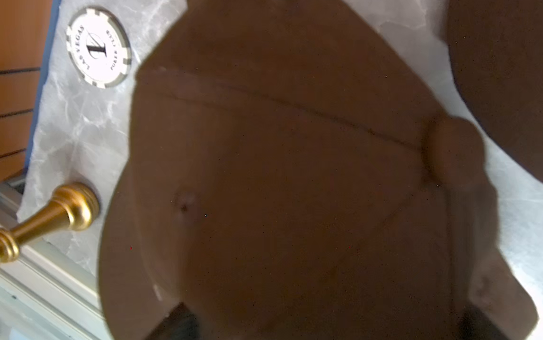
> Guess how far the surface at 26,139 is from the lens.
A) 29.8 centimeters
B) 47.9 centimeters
A) 29.8 centimeters
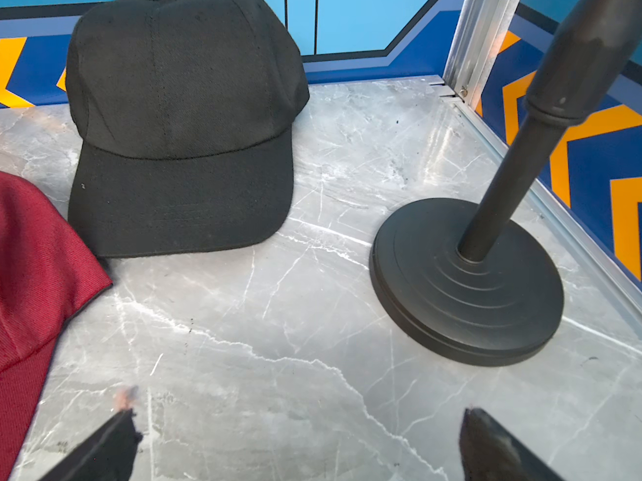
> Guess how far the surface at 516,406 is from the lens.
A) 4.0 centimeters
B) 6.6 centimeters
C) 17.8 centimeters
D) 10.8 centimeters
C) 17.8 centimeters
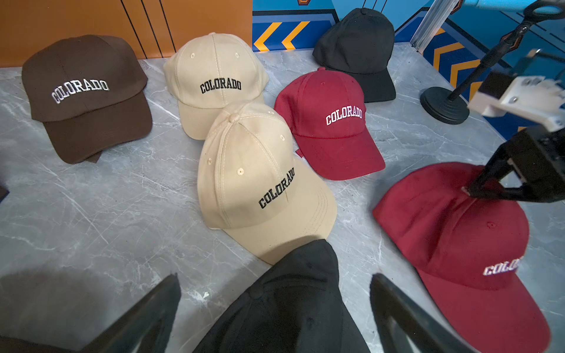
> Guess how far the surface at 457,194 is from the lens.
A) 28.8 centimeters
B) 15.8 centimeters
A) 28.8 centimeters
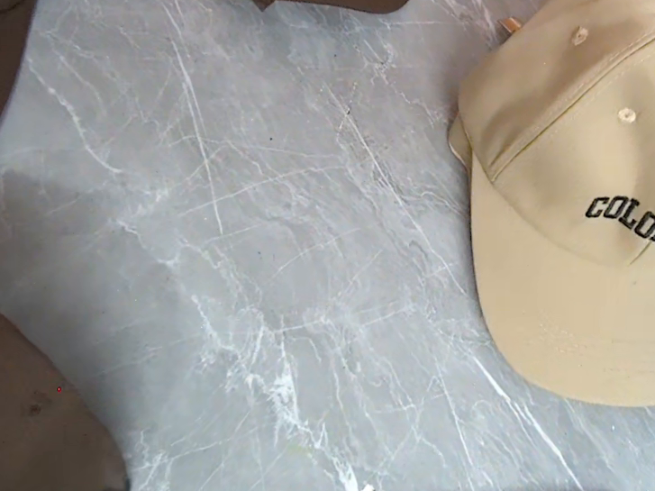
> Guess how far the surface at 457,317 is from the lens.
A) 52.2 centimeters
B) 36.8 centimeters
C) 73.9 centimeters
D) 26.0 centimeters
B) 36.8 centimeters
